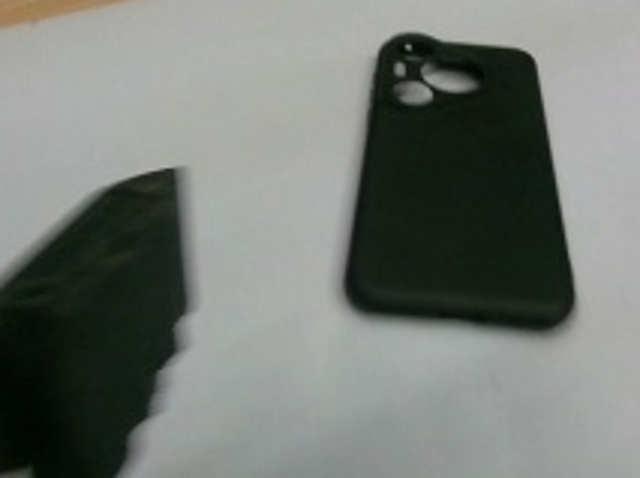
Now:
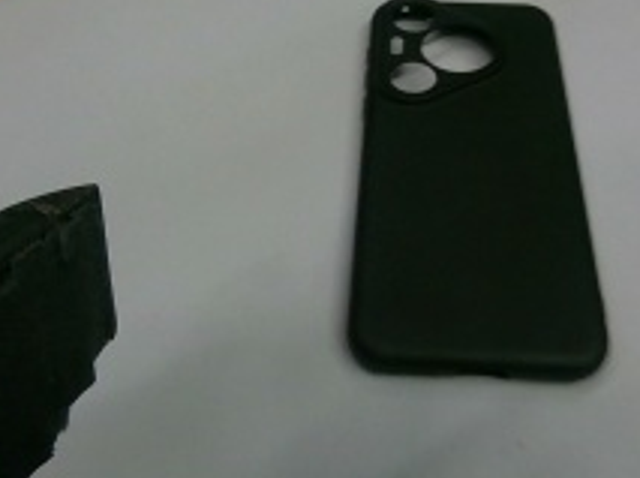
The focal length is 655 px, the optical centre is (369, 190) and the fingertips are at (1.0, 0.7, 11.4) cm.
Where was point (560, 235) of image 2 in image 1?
[535, 215]
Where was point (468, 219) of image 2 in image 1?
[456, 199]
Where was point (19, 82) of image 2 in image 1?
[68, 82]
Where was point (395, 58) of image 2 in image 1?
[397, 78]
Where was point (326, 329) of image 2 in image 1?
[327, 282]
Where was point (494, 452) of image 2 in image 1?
[471, 382]
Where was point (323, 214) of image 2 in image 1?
[327, 194]
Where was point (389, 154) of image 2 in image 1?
[388, 147]
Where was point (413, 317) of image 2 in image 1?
[405, 269]
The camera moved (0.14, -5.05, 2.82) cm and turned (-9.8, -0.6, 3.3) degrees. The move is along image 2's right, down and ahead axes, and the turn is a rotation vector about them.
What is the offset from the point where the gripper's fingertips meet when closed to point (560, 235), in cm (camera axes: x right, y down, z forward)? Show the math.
Match in image 1: (535, 215)
Lens distortion: small
With the camera's turn undone = (535, 215) rotated by (9.8, 0.6, -3.3) degrees = (542, 92)
Shift in y = 92 - 235 = -143 px
Pixels from centre = 92 - 190 = -98 px
Depth = (focal length · move down - pixels from centre · move ahead) / shift = (655 · (-5.05) - (-98) · 2.82) / (-143) = (-3307.75 - (-276.36)) / (-143) = -3031.39 / (-143) = 21.2 cm
Right of the camera = (x - centre x) · depth / focal length = (560 - 369) · 21.2 / 655 = 6.2 cm
Down from the camera = (y - centre y) · depth / focal length = (235 - 190) · 21.2 / 655 = 1.5 cm
From the fingertips = (right, down, depth) - fingertips = (6.2, 1.5, 21.2) - (1.0, 0.7, 11.4) = (5.2, 0.8, 9.8) cm
Would the fingertips close on that exact spot? no
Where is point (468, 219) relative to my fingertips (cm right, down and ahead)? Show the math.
Match in image 1: (456, 199)
Lens distortion: small
With the camera's turn undone = (456, 199) rotated by (9.8, 0.6, -3.3) degrees = (461, 81)
Shift in y = 81 - 219 = -138 px
Pixels from centre = 81 - 190 = -109 px
Depth = (focal length · move down - pixels from centre · move ahead) / shift = (655 · (-5.05) - (-109) · 2.82) / (-138) = (-3307.75 - (-307.38)) / (-138) = -3000.37 / (-138) = 21.7 cm
Right of the camera = (x - centre x) · depth / focal length = (468 - 369) · 21.7 / 655 = 3.3 cm
Down from the camera = (y - centre y) · depth / focal length = (219 - 190) · 21.7 / 655 = 1.0 cm
From the fingertips = (right, down, depth) - fingertips = (3.3, 1.0, 21.7) - (1.0, 0.7, 11.4) = (2.3, 0.3, 10.3) cm
Would the fingertips close on that exact spot? no
